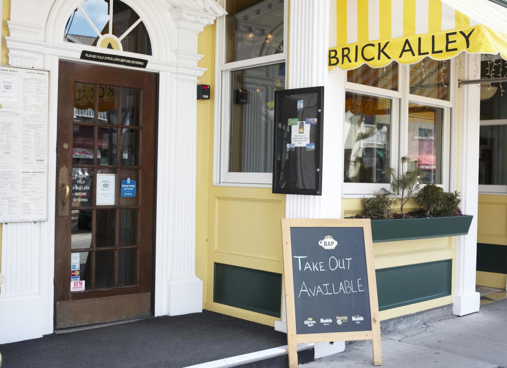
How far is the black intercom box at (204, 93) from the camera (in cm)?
529.7
